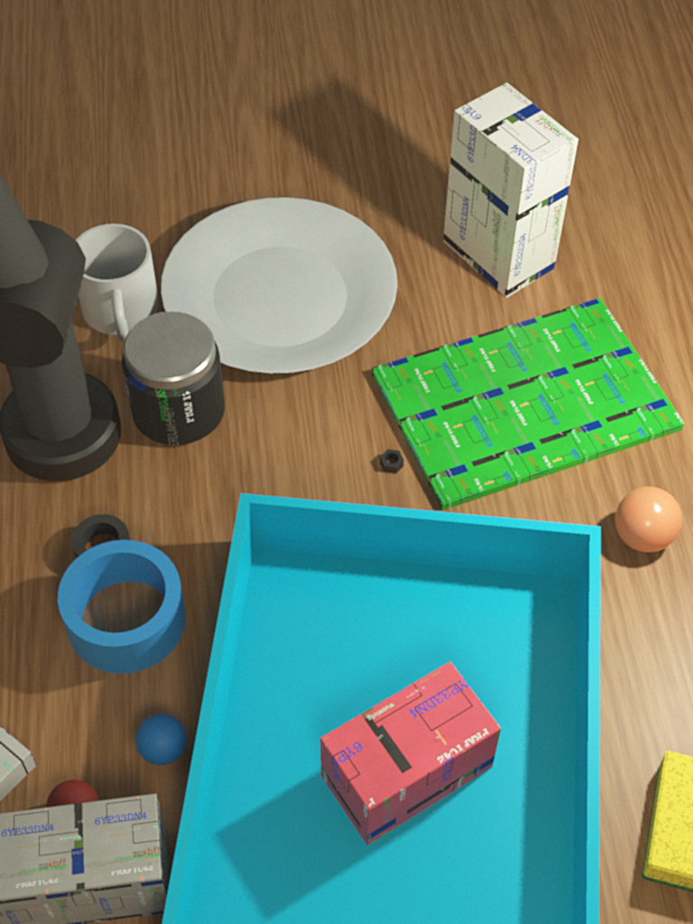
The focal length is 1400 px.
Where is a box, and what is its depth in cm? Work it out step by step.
Location: (409, 752)
Opposite edges: (335, 796), (482, 705)
Size in pixels = sqrt((482 - 335)**2 + (796 - 705)**2) = 173 px
Actual size ~ 13.5 cm
Depth = focal length * actual size / size in pixels = 1400 * 13.5 / 173 = 109.2 cm
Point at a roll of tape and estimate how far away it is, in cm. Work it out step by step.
Location: (106, 573)
Opposite edges: (106, 542), (138, 671)
Size in pixels = sqrt((138 - 106)**2 + (671 - 542)**2) = 133 px
Actual size ~ 11.1 cm
Depth = focal length * actual size / size in pixels = 1400 * 11.1 / 133 = 116.8 cm
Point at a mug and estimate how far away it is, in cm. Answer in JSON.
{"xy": [123, 294], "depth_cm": 132.6}
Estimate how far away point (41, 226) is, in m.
1.129
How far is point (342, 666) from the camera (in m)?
1.161
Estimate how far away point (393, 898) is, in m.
1.050
